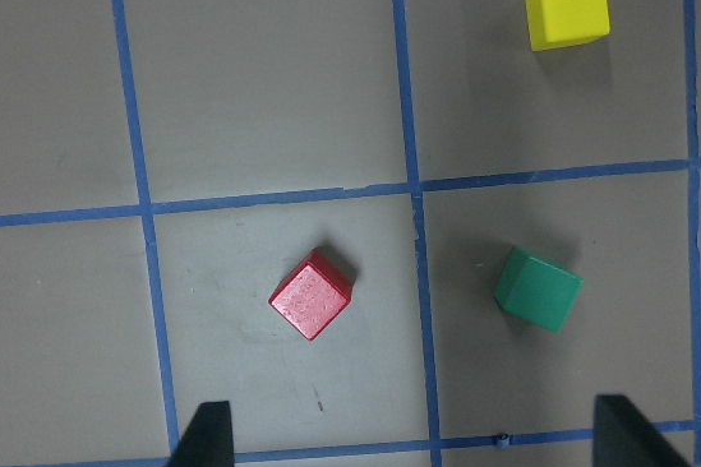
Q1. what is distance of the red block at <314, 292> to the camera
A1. 0.481 meters

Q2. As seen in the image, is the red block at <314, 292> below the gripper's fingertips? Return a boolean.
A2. False

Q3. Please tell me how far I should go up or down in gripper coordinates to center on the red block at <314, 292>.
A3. Down by 0.055 meters

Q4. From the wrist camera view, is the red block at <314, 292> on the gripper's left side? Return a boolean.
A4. True

